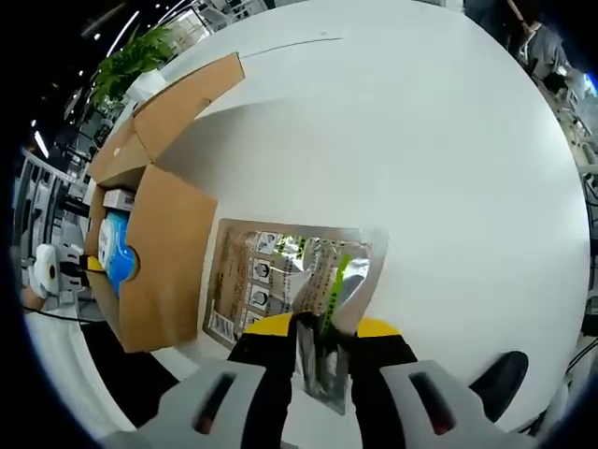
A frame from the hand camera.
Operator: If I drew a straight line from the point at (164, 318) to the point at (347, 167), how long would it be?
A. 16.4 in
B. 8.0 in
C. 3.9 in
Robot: B.
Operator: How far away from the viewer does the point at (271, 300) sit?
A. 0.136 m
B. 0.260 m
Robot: A.
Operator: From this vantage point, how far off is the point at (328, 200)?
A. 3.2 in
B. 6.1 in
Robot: B.
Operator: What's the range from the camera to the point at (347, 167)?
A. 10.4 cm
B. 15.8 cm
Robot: B.
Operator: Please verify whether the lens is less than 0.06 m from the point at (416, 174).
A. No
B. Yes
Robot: A.
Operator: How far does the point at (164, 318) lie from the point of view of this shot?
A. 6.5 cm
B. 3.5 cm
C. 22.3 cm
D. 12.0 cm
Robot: D.
